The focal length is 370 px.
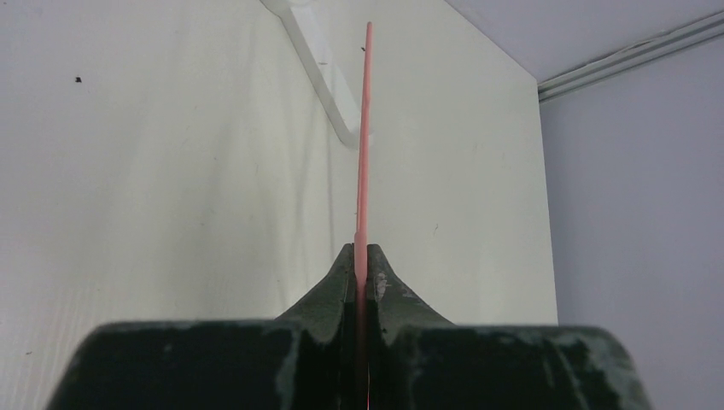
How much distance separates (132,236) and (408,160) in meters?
0.32

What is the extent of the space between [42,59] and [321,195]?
23.6 centimetres

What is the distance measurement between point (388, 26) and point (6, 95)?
16.18 inches

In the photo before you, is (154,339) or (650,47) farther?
(650,47)

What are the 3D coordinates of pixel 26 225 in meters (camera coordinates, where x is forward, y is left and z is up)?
(0.229, 0.214, -0.012)

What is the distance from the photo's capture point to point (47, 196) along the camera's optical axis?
23.7 cm

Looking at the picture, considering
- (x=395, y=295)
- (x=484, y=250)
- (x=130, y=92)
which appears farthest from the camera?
(x=484, y=250)

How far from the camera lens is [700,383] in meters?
0.57

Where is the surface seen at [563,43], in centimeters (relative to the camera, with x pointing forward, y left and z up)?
(71.0, -38.1, 31.5)

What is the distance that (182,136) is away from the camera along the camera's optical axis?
299 mm

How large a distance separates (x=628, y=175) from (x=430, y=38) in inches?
18.41

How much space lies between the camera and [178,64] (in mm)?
307

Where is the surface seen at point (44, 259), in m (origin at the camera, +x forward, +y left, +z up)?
(0.231, 0.205, -0.034)

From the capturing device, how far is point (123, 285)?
257mm

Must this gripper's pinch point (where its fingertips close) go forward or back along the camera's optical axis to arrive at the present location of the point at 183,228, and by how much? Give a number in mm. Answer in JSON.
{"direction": "forward", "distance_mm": 140}

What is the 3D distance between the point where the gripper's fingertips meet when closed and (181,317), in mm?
200

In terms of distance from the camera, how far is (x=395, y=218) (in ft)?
1.47

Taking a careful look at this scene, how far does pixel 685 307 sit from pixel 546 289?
0.21 m

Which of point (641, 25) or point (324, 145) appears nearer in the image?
point (324, 145)

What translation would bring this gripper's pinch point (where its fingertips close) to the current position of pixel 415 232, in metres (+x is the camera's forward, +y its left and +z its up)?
(0.319, -0.062, -0.015)

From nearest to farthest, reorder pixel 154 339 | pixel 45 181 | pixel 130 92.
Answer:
pixel 154 339 < pixel 45 181 < pixel 130 92

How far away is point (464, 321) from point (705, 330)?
0.41 metres

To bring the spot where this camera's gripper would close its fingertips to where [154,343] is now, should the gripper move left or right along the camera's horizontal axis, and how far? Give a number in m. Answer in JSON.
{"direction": "left", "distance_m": 0.017}

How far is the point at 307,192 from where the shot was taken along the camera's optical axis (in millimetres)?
371

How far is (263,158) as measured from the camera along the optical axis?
34.5 centimetres

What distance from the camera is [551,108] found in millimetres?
837

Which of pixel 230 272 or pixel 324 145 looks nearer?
pixel 230 272
